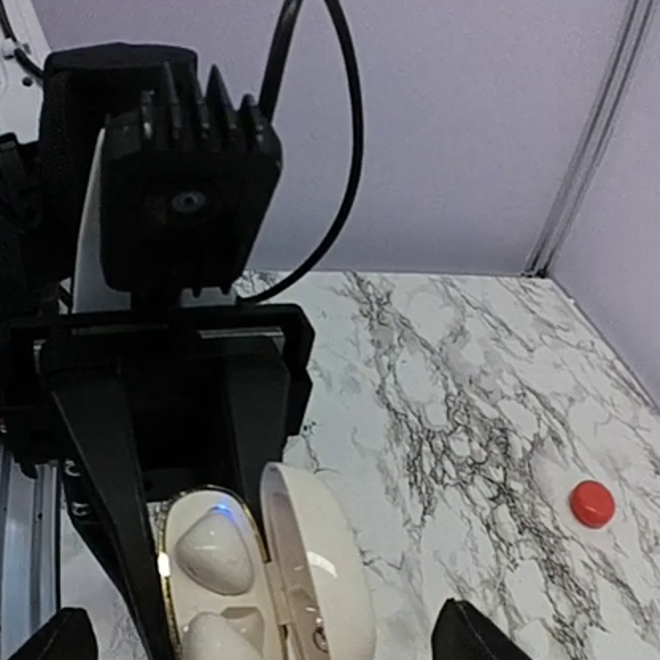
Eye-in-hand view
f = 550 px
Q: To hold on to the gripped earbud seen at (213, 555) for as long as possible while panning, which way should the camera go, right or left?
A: left
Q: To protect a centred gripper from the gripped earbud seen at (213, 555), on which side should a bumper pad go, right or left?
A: left
